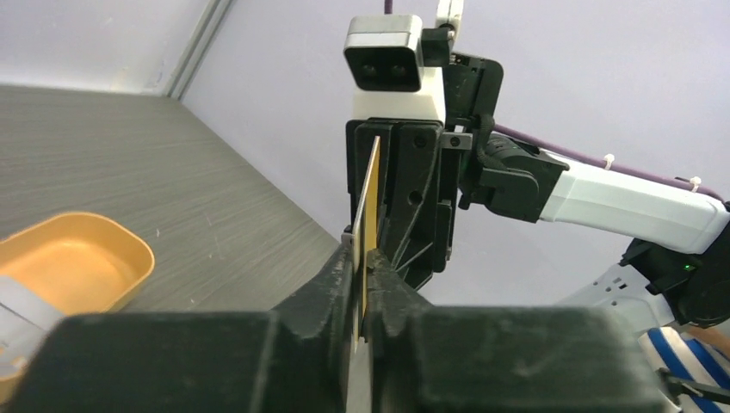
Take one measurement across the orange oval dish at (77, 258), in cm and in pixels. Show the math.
Physical span ≈ 11.0 cm
Opposite edges: (27, 228), (133, 295)
Apparent span = √((133 − 27)² + (295 − 228)²) = 125 px
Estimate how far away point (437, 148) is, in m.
0.215
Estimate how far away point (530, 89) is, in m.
0.636
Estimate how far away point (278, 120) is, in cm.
76.9
